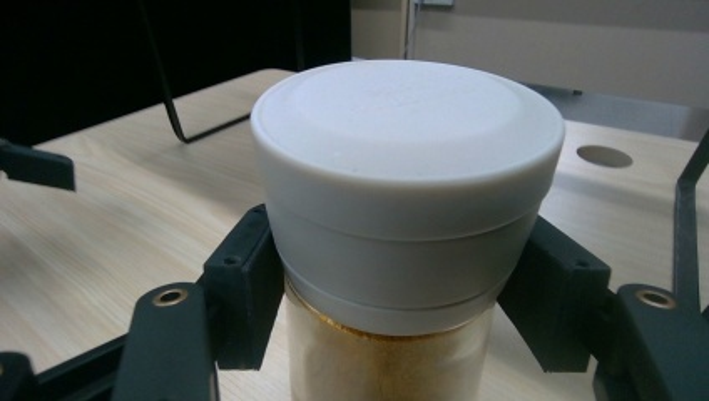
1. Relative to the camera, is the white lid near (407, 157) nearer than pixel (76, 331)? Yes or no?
Yes.
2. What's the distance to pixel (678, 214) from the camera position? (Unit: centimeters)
The distance from the camera to pixel (678, 214) is 31.2 centimeters.
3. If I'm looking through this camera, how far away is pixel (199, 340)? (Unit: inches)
Pixel (199, 340) lies at roughly 2.2 inches from the camera.
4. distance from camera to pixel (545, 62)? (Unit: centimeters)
The estimated depth of pixel (545, 62) from the camera is 150.2 centimeters.
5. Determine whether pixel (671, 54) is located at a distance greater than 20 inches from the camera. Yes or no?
Yes.
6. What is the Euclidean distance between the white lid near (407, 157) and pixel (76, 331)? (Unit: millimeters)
A straight line from the white lid near (407, 157) to pixel (76, 331) would be 265 millimeters long.
